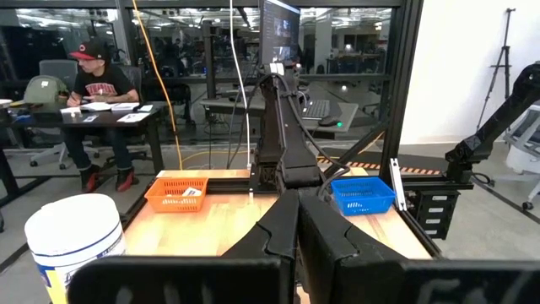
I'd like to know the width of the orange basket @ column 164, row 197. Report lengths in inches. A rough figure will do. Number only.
6
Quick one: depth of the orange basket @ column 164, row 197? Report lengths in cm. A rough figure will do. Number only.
73
